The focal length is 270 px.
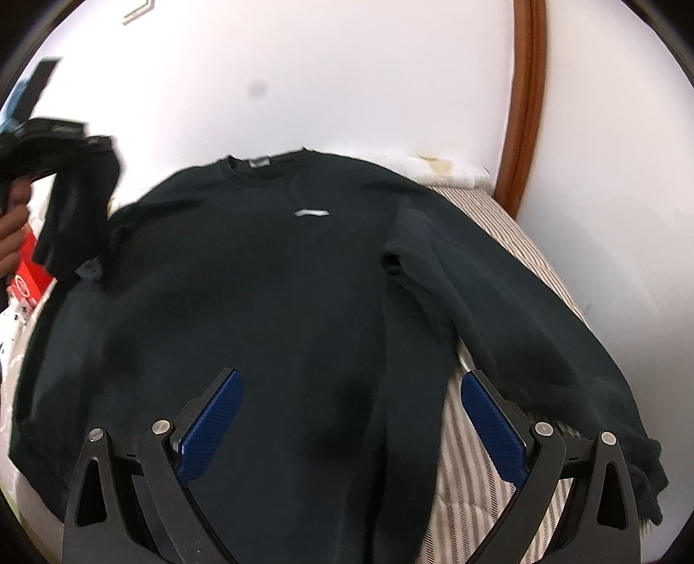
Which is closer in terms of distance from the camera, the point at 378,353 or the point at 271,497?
the point at 271,497

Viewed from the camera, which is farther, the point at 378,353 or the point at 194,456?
the point at 378,353

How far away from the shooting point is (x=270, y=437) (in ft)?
0.46

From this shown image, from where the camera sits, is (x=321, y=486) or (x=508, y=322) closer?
(x=321, y=486)

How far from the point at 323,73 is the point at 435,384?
0.48 meters

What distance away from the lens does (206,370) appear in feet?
0.57

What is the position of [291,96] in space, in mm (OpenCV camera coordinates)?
(-107, -343, 366)

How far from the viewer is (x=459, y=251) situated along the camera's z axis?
24.5cm

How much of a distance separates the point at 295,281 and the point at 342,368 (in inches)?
4.06

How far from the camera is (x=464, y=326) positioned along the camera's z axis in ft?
0.58

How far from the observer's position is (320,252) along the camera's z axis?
27.5 cm

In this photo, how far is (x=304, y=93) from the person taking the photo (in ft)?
1.20

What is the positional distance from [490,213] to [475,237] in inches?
5.16

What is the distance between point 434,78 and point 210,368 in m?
0.53

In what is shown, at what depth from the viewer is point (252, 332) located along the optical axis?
7.95 inches

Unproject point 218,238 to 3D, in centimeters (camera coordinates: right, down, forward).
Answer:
(-16.9, -6.9, 30.2)

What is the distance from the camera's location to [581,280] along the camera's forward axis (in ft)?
1.04

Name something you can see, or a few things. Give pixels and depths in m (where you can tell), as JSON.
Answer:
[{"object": "red box", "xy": [30, 269]}, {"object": "small white logo", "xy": [312, 212], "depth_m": 0.338}, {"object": "black sweatshirt", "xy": [282, 282], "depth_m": 0.244}, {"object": "white wall", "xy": [347, 78], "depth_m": 0.350}, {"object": "white pillow", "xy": [438, 169], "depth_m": 0.424}, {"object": "sleeve", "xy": [73, 217]}]
